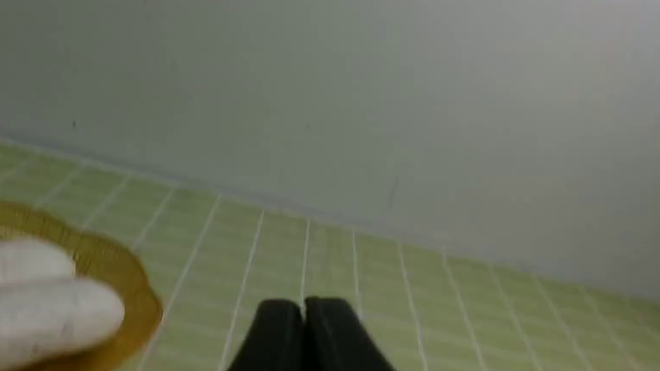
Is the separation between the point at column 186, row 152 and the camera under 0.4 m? nope
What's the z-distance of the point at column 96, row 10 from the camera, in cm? 68.1 cm
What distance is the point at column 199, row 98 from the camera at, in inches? 27.9 in
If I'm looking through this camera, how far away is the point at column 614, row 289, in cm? 77.1 cm
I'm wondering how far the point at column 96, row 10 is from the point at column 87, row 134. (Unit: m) 0.117 m
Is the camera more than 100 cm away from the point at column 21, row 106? nope
